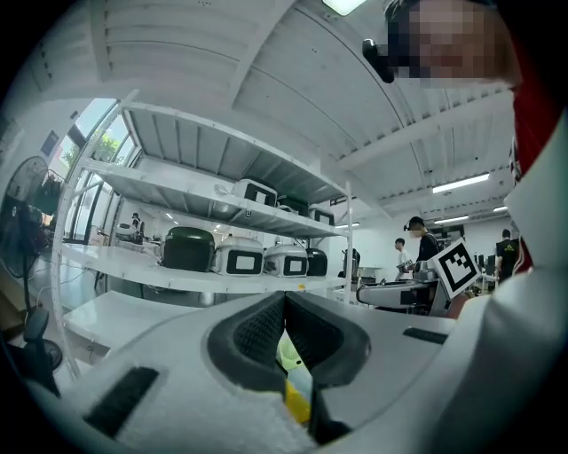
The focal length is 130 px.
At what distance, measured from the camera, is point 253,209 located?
2.237 ft

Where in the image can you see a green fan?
[287,352]

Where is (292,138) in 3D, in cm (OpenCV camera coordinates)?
(12.4, -120.5, 165.8)

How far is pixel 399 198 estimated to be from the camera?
271.6cm

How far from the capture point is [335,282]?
0.967 m

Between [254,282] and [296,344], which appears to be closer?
[296,344]

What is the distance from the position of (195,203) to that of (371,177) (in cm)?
303.3

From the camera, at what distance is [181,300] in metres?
1.692

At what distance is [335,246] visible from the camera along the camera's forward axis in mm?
4668

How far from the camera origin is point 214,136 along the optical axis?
69.7cm

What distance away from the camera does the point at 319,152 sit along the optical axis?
189.0 cm

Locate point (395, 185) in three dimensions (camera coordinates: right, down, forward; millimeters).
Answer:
(2555, -905, 2451)

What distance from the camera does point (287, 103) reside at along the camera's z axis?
1267 millimetres

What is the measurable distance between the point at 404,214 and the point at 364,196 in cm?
214.7

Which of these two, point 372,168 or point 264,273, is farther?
point 372,168

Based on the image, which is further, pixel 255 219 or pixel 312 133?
pixel 312 133

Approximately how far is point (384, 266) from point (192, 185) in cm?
490.8

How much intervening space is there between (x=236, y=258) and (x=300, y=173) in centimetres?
80.3
